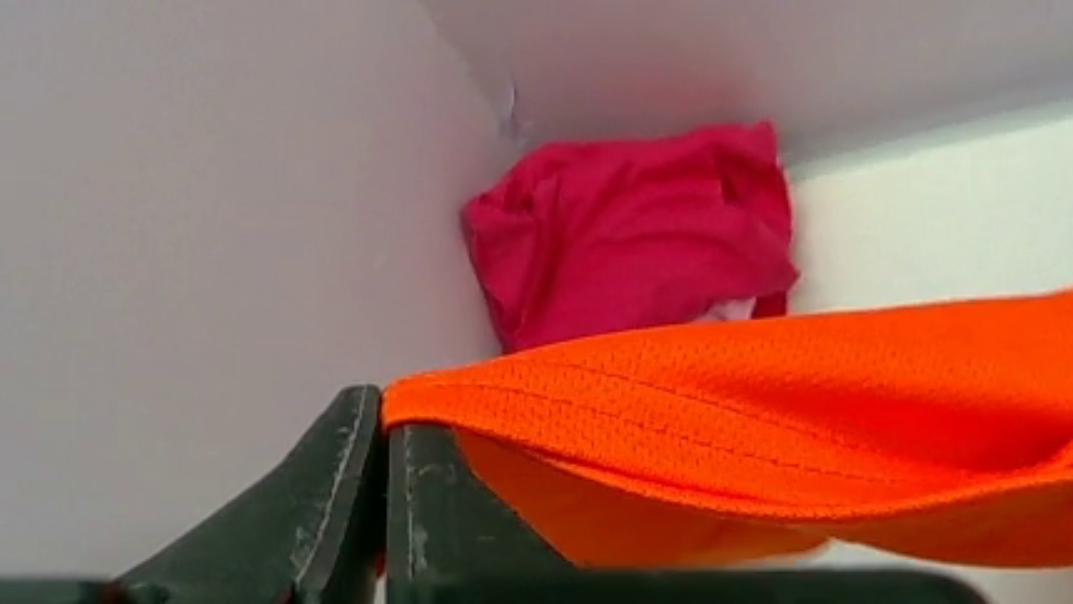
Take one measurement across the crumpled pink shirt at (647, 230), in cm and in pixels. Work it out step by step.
Actual span ≈ 25.4 cm
Edge pixels: (470, 256), (791, 210)
Span in the image = √((791 − 470)² + (256 − 210)²) = 324 px
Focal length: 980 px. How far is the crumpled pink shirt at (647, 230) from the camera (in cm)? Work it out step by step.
Depth = focal length × actual span ÷ span in the image = 980 × 25.4 ÷ 324 = 76.8 cm
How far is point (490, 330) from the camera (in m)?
0.743
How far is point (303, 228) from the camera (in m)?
0.549
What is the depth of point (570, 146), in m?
0.797
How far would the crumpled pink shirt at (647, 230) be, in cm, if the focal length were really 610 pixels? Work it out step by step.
Depth = focal length × actual span ÷ span in the image = 610 × 25.4 ÷ 324 = 47.8 cm
